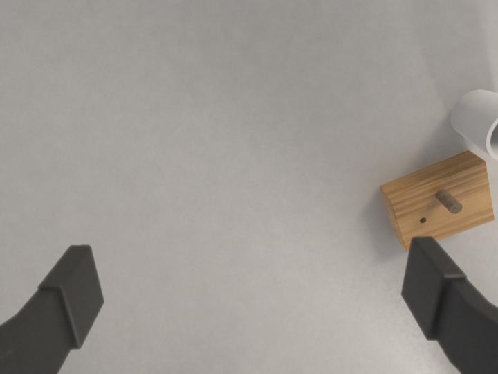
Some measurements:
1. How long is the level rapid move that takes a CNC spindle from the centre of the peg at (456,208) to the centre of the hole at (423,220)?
21 mm.
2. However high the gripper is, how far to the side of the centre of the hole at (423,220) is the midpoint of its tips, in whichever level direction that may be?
128 mm.
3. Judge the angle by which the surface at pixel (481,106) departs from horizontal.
87 deg.
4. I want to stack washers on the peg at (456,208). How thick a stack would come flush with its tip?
18 mm.
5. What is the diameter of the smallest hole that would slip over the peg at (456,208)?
7 mm.
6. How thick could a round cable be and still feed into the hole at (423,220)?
4 mm.
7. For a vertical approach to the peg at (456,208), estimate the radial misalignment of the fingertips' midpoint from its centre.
129 mm.
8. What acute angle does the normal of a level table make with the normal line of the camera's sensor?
28 deg.
